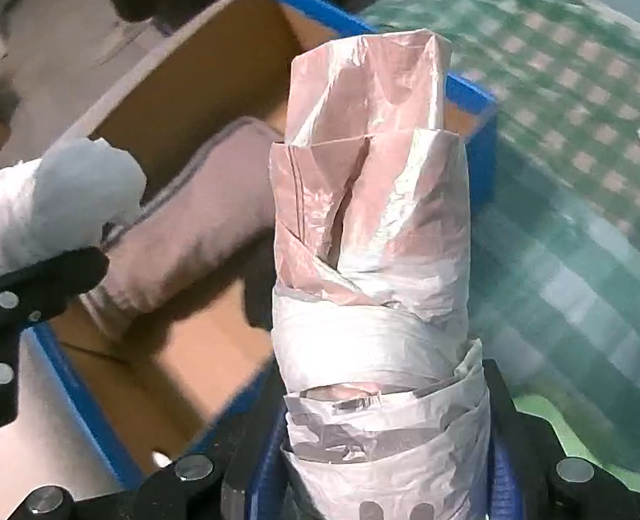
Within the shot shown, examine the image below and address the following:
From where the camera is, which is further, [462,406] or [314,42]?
[314,42]

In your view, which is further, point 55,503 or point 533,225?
point 533,225

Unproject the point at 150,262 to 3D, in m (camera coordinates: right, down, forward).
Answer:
(-0.124, 0.002, 0.356)

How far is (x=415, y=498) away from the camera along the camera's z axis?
7.6 centimetres

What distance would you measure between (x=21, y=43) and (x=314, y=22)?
2.25m

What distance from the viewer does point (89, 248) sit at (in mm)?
162

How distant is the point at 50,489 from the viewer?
0.07 meters

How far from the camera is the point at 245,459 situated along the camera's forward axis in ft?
0.27

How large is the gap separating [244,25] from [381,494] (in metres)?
0.38

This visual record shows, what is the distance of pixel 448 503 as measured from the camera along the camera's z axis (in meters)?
0.08

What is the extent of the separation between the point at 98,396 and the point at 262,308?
13.1cm

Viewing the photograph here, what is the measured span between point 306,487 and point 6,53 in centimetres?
257.0

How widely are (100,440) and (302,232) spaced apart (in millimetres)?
236

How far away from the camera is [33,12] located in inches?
78.23

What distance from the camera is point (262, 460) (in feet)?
0.27

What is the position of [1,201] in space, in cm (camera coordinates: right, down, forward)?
(-11.3, -1.9, 15.2)

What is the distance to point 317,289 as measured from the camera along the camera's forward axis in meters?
0.09

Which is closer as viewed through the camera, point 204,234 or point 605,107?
point 204,234

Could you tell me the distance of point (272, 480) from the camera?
0.08 m

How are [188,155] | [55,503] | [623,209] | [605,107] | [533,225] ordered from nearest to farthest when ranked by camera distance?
[55,503], [533,225], [188,155], [623,209], [605,107]

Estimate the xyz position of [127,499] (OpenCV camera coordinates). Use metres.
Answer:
(-0.035, 0.041, 0.077)

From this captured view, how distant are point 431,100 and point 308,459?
6.6cm

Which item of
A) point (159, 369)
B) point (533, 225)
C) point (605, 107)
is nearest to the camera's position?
point (533, 225)
